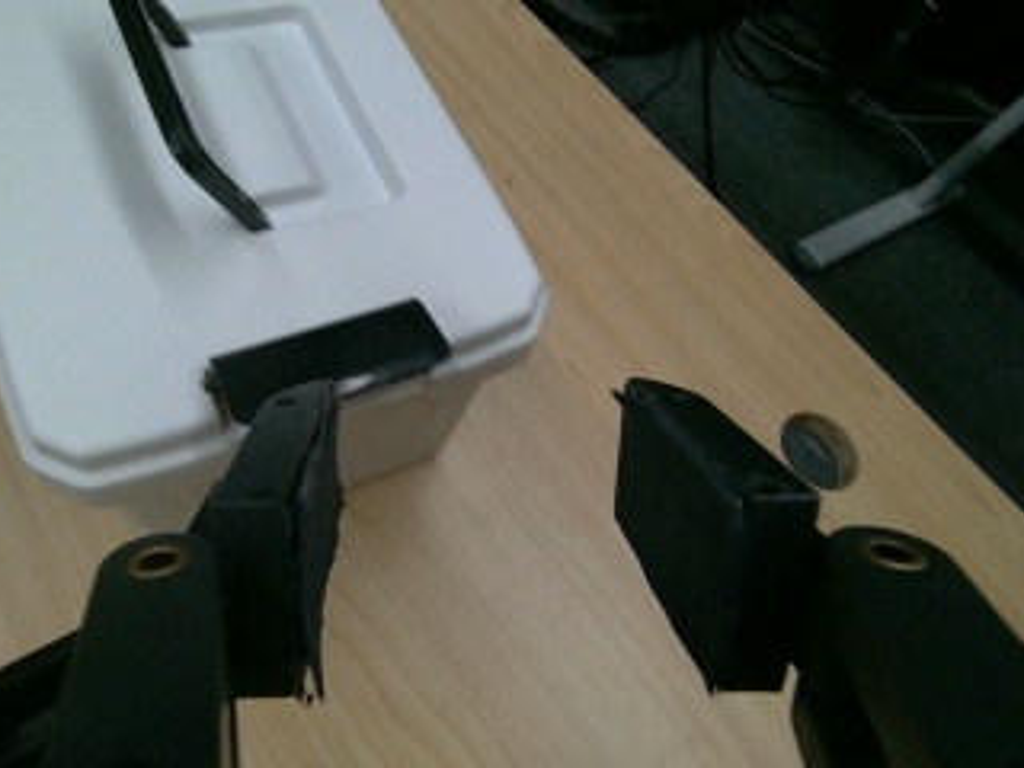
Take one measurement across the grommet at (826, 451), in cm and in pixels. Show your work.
Real span ≈ 4.6 cm
Edges: (782, 451), (856, 451)
Span in the image = 856 - 782 = 74 px
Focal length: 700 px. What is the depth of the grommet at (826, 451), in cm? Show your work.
Distance = focal length · real span / span in the image = 700 · 4.6 / 74 = 43.5 cm
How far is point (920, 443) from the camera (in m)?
0.421
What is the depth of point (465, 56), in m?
0.510
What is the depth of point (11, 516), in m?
0.316
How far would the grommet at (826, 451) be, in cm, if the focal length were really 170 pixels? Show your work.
Distance = focal length · real span / span in the image = 170 · 4.6 / 74 = 10.6 cm
